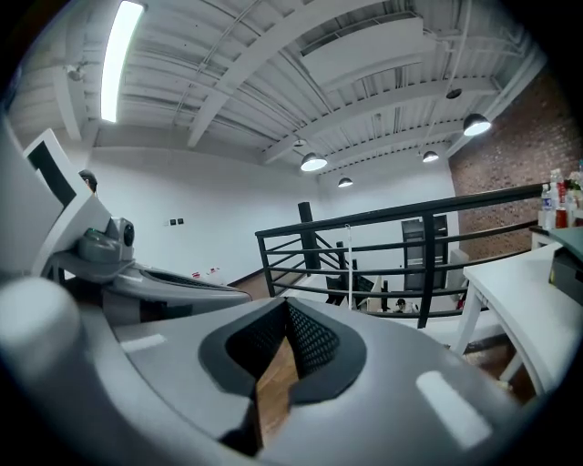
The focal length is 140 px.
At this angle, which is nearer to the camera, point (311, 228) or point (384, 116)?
point (311, 228)

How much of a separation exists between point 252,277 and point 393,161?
6.459m

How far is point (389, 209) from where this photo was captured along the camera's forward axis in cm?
71.4

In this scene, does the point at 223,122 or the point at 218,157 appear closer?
the point at 223,122

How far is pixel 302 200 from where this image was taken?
15.682 feet

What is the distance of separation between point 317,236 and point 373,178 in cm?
447.9

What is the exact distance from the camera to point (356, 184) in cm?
544.6

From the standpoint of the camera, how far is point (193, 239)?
2.017 meters

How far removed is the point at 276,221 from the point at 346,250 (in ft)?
9.288

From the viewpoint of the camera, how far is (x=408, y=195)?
4336 millimetres

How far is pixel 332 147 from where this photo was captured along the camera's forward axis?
149.43 inches

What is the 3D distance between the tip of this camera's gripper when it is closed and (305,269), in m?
1.137

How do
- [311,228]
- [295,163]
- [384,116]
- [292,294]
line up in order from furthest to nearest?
[295,163], [384,116], [292,294], [311,228]

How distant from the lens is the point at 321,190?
6.165m

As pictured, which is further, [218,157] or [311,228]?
[218,157]

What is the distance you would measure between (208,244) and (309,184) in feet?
14.196

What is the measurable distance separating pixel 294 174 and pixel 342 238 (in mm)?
3535

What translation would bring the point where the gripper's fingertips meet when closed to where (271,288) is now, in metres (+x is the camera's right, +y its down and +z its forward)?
(-0.203, 0.615, 1.361)

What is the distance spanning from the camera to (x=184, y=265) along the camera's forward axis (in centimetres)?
185.6

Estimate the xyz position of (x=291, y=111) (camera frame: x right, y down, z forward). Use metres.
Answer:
(0.025, -2.204, 2.108)

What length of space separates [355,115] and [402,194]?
416.5cm

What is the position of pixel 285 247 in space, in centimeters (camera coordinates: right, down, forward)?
(-11.7, 49.6, 385.6)

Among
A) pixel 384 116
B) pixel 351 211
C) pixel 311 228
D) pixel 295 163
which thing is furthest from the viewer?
pixel 351 211

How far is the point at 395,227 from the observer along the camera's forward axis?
477.5 centimetres

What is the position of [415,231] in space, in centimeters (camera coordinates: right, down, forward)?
(519.9, 8.7, 451.9)

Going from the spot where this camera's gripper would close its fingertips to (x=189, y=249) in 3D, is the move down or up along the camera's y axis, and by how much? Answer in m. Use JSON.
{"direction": "down", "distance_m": 0.278}

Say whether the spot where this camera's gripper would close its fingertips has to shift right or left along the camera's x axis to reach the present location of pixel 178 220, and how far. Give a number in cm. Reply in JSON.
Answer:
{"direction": "left", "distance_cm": 175.4}
